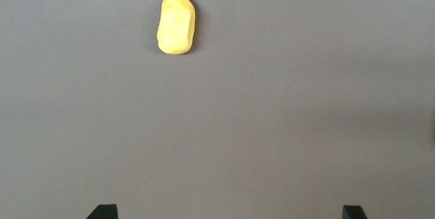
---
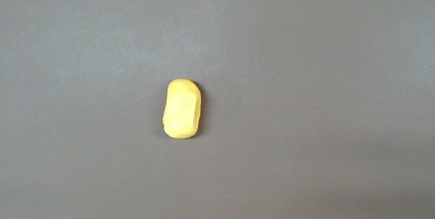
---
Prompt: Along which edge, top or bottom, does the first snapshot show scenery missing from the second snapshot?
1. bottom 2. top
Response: 1

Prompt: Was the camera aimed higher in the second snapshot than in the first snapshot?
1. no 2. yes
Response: 2

